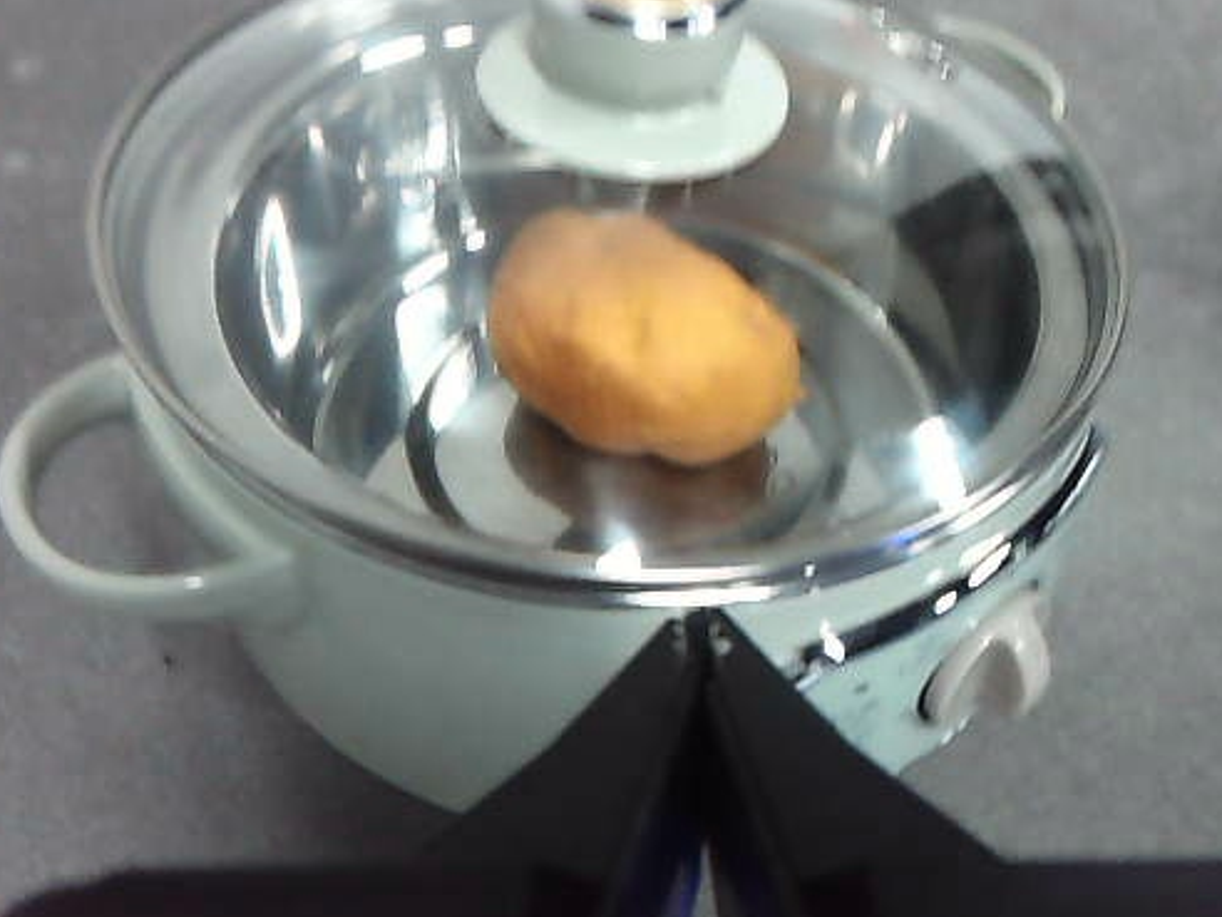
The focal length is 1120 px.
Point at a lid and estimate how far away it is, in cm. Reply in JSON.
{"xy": [319, 187], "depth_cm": 31.8}
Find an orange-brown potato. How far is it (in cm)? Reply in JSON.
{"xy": [627, 331], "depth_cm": 30.5}
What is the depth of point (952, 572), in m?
0.221
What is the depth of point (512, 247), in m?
0.348
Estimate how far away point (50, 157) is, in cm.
48.5
